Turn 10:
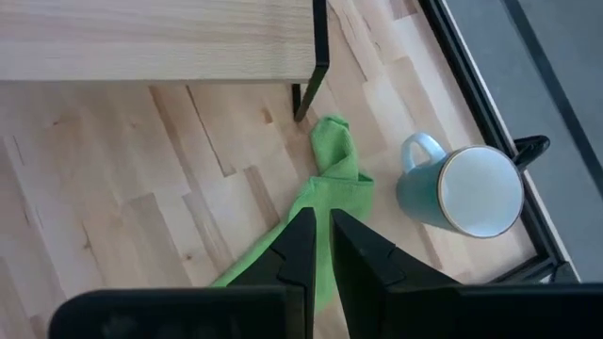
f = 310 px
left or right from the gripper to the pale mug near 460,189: right
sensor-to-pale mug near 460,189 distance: 0.304 meters
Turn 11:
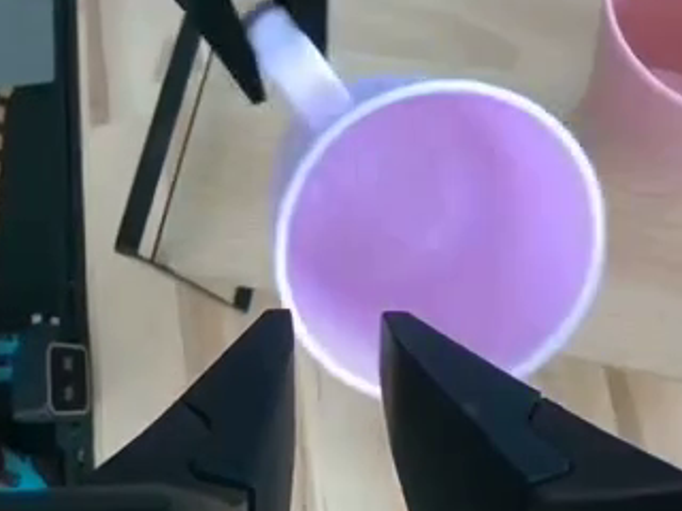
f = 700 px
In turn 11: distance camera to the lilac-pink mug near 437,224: 0.221 meters
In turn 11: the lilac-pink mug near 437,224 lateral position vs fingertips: 0.037 meters to the right
